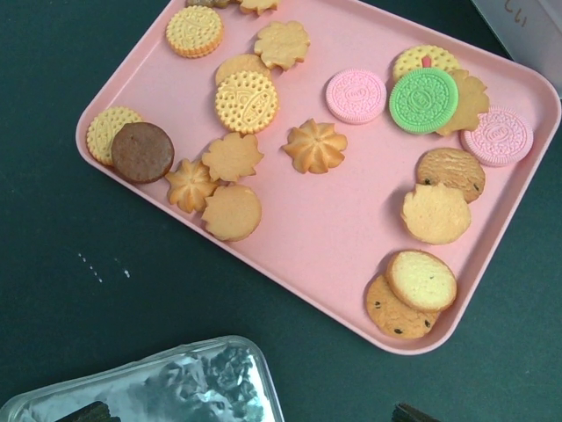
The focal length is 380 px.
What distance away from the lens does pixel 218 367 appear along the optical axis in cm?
24.1

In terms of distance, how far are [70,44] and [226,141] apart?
0.187m

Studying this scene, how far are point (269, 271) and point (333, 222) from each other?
55 mm

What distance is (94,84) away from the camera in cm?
31.4

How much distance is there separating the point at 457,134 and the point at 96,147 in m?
0.264

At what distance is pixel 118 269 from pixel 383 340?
0.186m

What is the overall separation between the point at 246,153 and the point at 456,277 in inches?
6.30

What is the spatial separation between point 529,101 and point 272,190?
19.1 centimetres

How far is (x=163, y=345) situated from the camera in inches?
9.88

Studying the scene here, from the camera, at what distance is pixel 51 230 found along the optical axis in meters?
0.278

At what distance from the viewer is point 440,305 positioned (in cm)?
23.6

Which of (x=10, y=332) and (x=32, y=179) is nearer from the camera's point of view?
(x=10, y=332)

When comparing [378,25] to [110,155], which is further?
[378,25]

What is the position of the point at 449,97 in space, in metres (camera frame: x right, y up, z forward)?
(0.111, 0.076, 0.263)

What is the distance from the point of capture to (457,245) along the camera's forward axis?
25.7 centimetres

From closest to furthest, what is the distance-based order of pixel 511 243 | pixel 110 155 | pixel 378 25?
pixel 511 243 < pixel 110 155 < pixel 378 25

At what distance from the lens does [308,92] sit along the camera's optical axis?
0.295 metres

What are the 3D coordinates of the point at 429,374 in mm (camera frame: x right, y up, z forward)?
(90, -99, 238)

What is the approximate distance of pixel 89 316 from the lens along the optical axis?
259 millimetres

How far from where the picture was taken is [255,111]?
0.914ft

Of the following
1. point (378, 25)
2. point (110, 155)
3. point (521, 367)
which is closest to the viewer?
point (521, 367)

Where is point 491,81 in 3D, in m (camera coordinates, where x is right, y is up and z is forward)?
(0.151, 0.093, 0.287)

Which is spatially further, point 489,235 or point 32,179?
point 32,179
